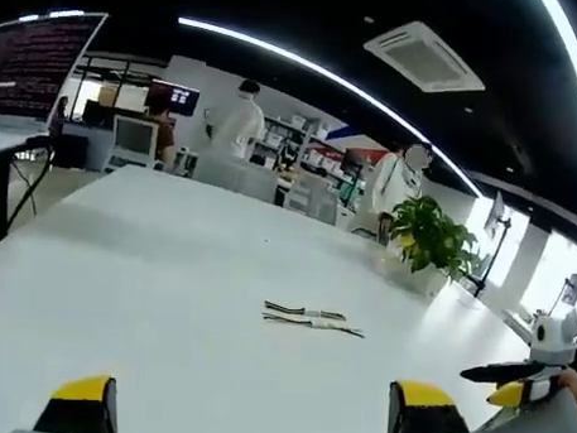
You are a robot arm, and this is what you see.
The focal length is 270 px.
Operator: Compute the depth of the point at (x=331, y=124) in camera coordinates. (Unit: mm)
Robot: The depth is 5996 mm.
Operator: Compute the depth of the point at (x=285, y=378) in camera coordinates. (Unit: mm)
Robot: The depth is 250 mm.
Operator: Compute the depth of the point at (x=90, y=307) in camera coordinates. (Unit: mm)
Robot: The depth is 215 mm.
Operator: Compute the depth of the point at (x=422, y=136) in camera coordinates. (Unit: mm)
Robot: The depth is 4804 mm.
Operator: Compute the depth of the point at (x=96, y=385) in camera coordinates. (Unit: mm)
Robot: The depth is 66 mm.
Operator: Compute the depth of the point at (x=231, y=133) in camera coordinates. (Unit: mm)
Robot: The depth is 2492 mm.
